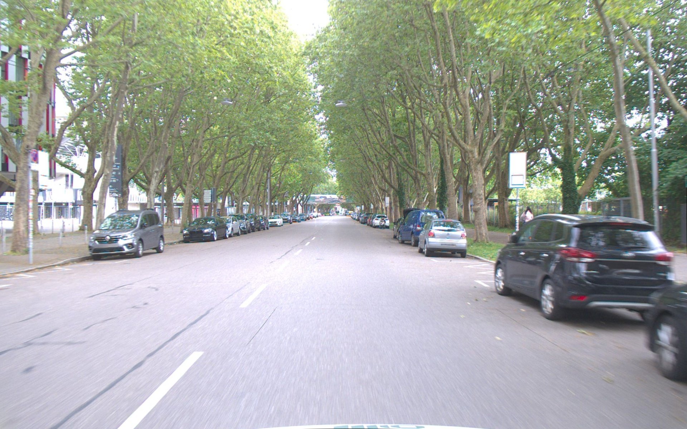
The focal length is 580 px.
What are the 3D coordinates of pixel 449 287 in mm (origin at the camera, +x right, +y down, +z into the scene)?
(2198, 1595, 12654)

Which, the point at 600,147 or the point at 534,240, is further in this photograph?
the point at 600,147

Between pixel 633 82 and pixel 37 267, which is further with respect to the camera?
pixel 633 82

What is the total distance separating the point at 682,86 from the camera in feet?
111

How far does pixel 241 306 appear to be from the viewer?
31.0 feet

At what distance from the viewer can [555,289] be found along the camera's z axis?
29.9 feet

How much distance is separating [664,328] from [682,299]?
542mm

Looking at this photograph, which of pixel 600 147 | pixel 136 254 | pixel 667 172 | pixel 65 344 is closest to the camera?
pixel 65 344

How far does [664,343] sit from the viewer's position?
6.16 m

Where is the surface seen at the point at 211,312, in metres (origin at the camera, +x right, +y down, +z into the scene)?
(-2.11, 1.47, 8.83)

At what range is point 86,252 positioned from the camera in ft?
80.0

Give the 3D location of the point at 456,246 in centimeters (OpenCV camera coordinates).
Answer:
(415, 129, 2227)

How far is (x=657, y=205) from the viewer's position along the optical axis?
25.1m

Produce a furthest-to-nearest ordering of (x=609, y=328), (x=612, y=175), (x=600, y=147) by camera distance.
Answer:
(x=600, y=147)
(x=612, y=175)
(x=609, y=328)

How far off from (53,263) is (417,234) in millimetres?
16698

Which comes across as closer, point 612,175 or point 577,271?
point 577,271

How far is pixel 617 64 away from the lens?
43.1ft

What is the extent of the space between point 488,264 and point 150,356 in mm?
14524

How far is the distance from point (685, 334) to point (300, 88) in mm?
48095

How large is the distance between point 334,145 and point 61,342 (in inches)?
2791

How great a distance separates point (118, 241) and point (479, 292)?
592 inches

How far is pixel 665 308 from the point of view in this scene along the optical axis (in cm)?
613

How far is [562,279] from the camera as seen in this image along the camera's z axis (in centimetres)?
872
